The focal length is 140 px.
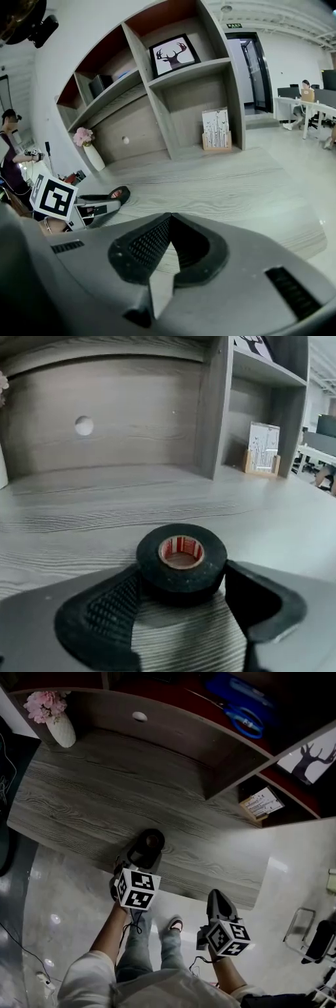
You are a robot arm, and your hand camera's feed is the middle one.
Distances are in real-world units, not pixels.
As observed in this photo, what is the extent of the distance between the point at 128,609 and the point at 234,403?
489mm

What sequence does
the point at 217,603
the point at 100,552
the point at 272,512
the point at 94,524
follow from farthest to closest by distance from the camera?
the point at 272,512 > the point at 94,524 > the point at 100,552 > the point at 217,603

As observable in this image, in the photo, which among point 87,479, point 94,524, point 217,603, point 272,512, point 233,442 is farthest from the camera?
point 233,442

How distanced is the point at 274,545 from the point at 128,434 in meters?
0.383

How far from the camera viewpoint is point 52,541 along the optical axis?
141mm

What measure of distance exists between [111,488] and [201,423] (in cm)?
26.5

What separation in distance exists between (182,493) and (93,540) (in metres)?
0.155

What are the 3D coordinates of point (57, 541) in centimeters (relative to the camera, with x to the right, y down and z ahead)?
(-12.6, 4.5, 14.2)

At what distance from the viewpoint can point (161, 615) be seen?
0.086m

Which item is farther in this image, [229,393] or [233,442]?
[233,442]

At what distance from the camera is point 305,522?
0.173 metres

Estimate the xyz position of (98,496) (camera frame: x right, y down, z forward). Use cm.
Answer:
(-11.7, -1.2, 23.1)

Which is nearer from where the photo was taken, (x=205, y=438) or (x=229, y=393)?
(x=229, y=393)

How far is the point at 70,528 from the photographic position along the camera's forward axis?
0.530 feet

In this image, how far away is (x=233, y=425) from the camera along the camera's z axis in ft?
1.216

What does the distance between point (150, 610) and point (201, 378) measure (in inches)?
17.86

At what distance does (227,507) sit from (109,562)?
7.02 inches

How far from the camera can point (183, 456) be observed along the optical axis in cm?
39.7

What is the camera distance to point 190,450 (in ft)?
1.284

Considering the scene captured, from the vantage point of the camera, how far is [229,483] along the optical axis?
0.943 feet

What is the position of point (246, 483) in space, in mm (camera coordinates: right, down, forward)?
(177, -44, 293)

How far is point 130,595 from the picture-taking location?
7.2 centimetres

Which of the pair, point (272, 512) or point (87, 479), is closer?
point (272, 512)
